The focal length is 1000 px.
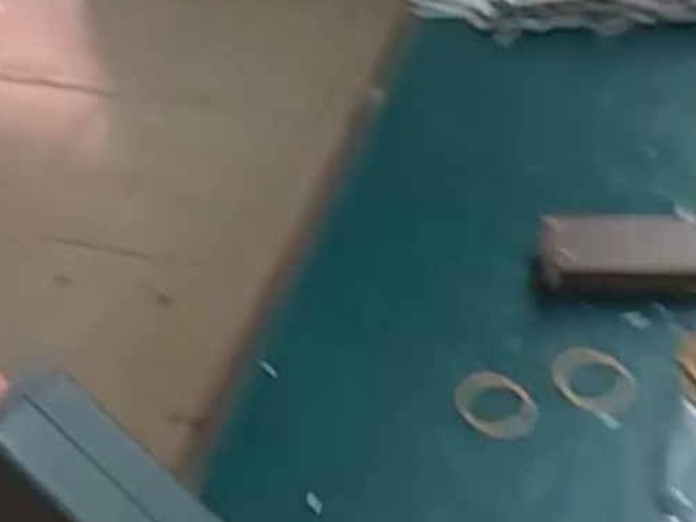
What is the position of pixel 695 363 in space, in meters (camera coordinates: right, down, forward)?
(0.147, 0.043, 0.422)

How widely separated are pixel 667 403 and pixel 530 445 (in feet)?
0.199

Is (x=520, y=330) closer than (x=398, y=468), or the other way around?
(x=398, y=468)

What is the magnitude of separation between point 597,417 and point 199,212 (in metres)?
1.556

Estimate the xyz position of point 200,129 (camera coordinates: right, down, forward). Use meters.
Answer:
(-0.267, -0.240, 1.833)

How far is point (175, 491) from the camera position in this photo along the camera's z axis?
0.766ft

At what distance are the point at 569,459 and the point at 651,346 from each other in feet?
0.238

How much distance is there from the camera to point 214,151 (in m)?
1.837

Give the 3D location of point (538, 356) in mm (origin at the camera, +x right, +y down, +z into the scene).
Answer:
(83, 41, 434)

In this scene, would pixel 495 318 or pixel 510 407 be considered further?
pixel 495 318

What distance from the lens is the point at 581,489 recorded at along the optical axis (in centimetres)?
38.4

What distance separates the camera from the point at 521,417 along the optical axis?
0.410 m

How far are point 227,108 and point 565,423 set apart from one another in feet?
4.829

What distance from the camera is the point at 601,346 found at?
43.4 cm

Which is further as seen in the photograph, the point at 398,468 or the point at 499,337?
the point at 499,337

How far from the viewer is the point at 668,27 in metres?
0.609

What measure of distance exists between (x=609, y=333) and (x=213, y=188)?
58.07 inches

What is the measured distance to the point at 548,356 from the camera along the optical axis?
0.432 m

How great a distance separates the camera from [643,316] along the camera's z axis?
448 mm

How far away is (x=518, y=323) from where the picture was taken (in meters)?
0.455

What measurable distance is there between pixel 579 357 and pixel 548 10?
27.7cm
